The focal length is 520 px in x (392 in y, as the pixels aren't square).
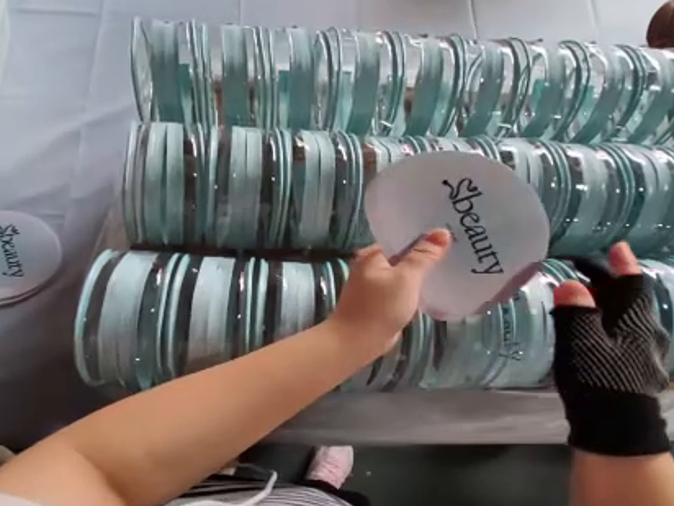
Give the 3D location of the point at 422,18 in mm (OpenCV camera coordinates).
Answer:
(144, -524, 952)

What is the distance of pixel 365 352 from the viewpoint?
1.157 feet

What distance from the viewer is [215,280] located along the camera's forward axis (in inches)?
16.36

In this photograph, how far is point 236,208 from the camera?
46.2 centimetres

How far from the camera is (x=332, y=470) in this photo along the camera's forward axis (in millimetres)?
1191

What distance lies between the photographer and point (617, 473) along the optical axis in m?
0.287

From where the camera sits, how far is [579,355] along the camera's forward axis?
0.305 metres

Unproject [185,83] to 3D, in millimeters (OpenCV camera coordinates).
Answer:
(-148, -215, 516)

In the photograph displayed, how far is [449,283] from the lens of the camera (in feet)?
1.252

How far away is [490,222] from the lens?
0.383 meters

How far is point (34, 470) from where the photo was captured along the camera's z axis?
0.249 meters

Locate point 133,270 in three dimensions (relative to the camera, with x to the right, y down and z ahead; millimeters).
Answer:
(-165, 20, 407)
